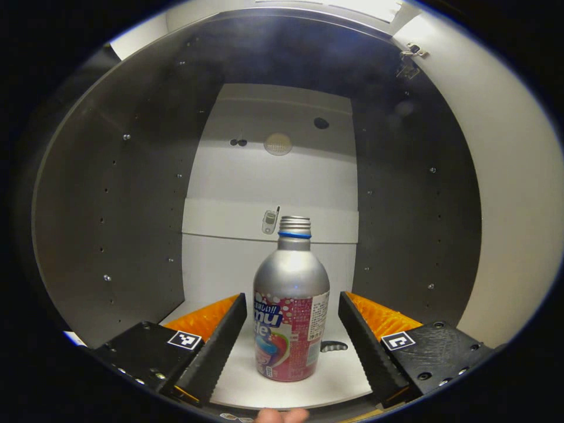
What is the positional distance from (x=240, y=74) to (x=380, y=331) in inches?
21.93

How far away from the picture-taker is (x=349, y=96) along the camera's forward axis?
399 millimetres

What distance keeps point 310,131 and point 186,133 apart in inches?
10.09

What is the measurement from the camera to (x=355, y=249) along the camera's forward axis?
0.345 metres

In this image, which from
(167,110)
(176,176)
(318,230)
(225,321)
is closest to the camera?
(225,321)

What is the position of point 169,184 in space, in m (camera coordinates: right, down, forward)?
(-0.178, -0.047, 0.255)

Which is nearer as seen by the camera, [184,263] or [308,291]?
[308,291]

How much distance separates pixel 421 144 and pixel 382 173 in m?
0.101

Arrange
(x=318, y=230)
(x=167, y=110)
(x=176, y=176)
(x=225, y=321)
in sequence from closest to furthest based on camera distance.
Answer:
(x=225, y=321), (x=167, y=110), (x=176, y=176), (x=318, y=230)

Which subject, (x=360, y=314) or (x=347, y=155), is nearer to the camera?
(x=360, y=314)

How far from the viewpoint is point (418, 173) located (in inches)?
7.42

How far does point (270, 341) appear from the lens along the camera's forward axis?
0.369ft

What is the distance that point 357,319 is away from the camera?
99 millimetres

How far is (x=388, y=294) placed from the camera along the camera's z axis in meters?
0.219

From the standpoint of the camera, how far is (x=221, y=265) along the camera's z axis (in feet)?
1.051

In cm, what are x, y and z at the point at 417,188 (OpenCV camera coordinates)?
(16.9, -3.4, 19.0)

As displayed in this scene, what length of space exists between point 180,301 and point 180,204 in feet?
0.677

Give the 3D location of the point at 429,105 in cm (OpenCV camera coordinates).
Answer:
(18.1, -15.5, 14.4)

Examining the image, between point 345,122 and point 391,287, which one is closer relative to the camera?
point 391,287

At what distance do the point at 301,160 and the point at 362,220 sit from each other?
17.9 centimetres

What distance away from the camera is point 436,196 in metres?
0.157

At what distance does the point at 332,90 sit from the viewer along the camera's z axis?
0.388m

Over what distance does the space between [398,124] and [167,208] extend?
38.7 centimetres
